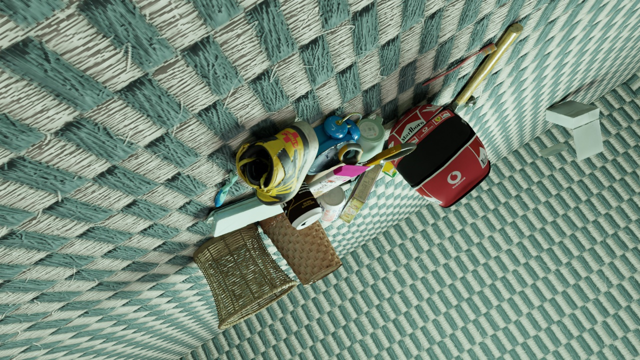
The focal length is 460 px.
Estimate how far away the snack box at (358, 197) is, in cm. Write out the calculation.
Edge pixels: (377, 164), (345, 222)
Real size ≈ 19.2 cm
Size in pixels = √((377 − 345)² + (222 − 164)²) = 66 px
Distance from the camera = focal length × real size ÷ size in pixels = 460 × 19.2 ÷ 66 = 133.8 cm
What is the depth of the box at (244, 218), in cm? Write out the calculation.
Edge pixels: (211, 230), (280, 205)
Real size ≈ 16.5 cm
Size in pixels = √((280 − 211)² + (230 − 205)²) = 73 px
Distance from the camera = focal length × real size ÷ size in pixels = 460 × 16.5 ÷ 73 = 104.0 cm
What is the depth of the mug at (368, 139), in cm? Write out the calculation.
Edge pixels: (368, 117), (368, 159)
Real size ≈ 9.3 cm
Size in pixels = 159 − 117 = 42 px
Distance from the camera = focal length × real size ÷ size in pixels = 460 × 9.3 ÷ 42 = 101.9 cm
